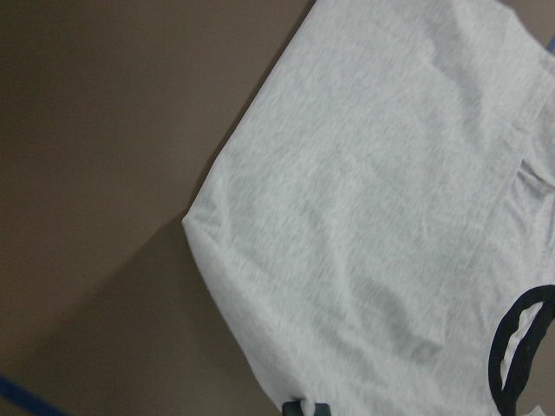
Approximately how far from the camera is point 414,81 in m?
0.345

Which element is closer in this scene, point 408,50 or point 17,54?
point 17,54

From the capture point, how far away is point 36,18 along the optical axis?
250 millimetres

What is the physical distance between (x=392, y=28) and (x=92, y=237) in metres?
0.286

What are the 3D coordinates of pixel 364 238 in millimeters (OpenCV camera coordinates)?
(70, 23, 324)

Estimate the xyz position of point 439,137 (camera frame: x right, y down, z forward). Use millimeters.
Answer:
(141, -64, 353)

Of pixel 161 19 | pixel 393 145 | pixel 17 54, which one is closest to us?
pixel 17 54

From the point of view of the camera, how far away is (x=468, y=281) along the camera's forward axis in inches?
14.48

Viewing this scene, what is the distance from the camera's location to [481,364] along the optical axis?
1.243 ft

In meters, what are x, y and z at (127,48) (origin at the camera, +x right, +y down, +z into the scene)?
(-0.101, -0.108, 0.270)

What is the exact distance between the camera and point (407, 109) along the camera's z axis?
13.44 inches

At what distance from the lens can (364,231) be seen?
324 millimetres

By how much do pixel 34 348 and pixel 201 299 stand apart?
0.357ft

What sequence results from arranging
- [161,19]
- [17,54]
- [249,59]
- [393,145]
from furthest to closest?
1. [393,145]
2. [249,59]
3. [161,19]
4. [17,54]

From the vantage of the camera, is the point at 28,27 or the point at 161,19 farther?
the point at 161,19

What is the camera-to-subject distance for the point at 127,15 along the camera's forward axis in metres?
0.269

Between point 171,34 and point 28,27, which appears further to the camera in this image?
point 171,34

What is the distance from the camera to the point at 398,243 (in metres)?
0.336

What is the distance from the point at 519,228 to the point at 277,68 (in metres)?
0.283

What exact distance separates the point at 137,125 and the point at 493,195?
0.318m

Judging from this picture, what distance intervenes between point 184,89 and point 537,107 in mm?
347

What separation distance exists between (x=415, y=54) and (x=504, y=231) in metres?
0.188

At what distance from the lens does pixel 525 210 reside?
0.398 m
